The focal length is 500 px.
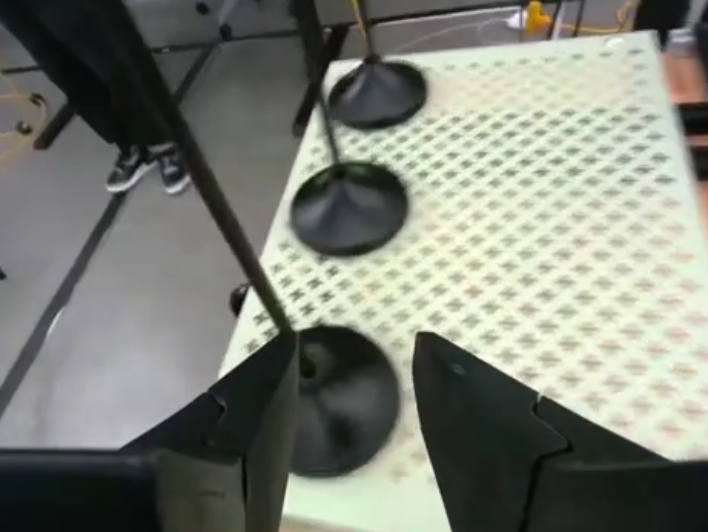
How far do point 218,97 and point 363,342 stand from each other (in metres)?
2.234

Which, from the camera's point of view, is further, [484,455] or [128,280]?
[128,280]

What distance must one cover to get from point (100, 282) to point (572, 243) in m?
1.733

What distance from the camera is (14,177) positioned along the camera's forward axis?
2.165 metres

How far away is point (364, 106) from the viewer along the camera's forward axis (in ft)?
1.076

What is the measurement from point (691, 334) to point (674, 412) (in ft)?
0.117

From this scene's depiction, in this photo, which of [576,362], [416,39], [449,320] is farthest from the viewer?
[416,39]

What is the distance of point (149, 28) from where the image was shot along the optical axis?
2.800 meters

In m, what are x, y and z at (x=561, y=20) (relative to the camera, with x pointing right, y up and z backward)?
(0.808, 0.964, -2.022)

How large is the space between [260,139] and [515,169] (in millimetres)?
1818

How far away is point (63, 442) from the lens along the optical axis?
1.321m

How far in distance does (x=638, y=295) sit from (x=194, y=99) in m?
2.339

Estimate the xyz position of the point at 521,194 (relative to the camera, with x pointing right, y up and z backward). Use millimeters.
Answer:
(88, 38, -272)

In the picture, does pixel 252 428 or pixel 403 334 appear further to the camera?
pixel 403 334

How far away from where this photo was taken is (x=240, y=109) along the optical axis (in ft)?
6.972

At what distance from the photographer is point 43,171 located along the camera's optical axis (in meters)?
2.141

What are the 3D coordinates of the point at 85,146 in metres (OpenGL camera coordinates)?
(-1.248, 0.553, -2.191)

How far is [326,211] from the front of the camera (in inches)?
10.67

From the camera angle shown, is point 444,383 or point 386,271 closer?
point 444,383

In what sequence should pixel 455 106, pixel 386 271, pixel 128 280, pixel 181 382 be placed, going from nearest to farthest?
pixel 386 271
pixel 455 106
pixel 181 382
pixel 128 280

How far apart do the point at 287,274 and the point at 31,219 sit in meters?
2.143

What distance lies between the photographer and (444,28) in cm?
219.2

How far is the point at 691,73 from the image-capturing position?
487 mm
